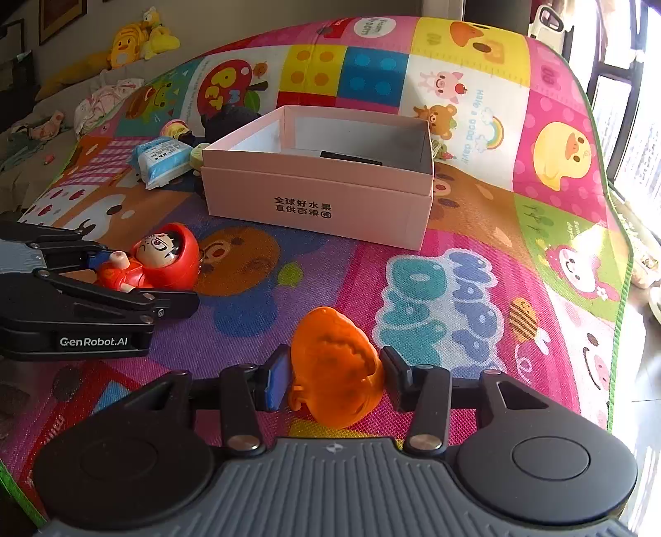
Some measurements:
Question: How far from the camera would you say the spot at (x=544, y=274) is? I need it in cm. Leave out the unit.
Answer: 29

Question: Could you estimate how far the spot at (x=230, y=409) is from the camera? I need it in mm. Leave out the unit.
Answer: 69

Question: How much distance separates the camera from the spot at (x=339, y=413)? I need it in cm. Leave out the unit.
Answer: 12

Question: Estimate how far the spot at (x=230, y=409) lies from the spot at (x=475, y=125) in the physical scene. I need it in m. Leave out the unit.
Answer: 0.49

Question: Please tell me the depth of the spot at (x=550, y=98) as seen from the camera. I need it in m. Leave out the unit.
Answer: 0.34

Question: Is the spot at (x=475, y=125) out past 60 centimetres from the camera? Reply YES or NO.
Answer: NO

